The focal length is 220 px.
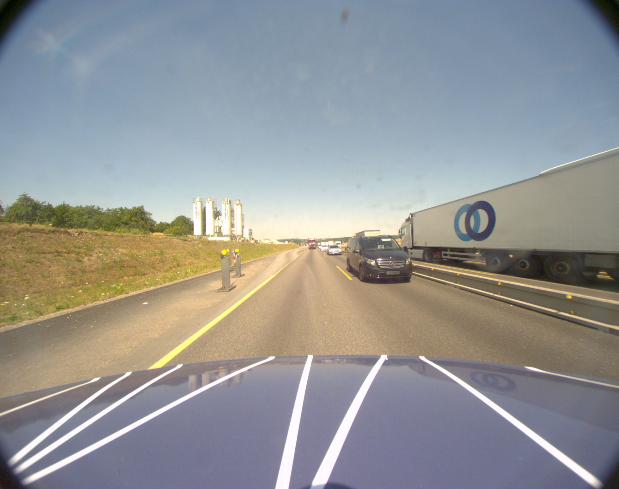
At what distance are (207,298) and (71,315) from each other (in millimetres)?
3508

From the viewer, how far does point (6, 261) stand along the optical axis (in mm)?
8654

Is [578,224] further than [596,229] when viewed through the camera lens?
Yes

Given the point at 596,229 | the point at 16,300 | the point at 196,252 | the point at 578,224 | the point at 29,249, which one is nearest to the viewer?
the point at 596,229

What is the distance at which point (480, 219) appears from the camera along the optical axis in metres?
10.6

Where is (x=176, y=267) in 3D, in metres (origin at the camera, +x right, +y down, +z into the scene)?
(-10.26, 1.55, 16.60)

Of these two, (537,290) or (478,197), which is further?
(478,197)

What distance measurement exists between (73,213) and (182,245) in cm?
7685

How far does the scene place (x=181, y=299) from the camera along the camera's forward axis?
7322 mm

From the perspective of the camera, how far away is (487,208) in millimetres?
10194

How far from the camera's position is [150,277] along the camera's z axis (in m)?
13.5

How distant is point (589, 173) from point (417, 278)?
5885 mm

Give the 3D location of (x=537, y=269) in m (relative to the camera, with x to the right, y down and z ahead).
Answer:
(8.37, 0.84, 8.03)

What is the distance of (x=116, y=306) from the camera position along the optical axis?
22.1ft

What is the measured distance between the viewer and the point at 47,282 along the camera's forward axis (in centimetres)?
884

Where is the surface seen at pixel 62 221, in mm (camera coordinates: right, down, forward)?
(-74280, -7559, 65048)

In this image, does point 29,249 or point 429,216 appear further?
point 429,216

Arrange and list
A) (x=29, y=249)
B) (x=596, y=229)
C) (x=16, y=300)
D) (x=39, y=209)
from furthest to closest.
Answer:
(x=39, y=209) → (x=29, y=249) → (x=16, y=300) → (x=596, y=229)

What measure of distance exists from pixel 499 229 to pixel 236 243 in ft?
119

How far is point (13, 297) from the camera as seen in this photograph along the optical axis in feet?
24.4

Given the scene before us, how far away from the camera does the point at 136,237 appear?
675 inches

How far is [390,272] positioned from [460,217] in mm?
6091

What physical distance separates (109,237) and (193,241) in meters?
10.8
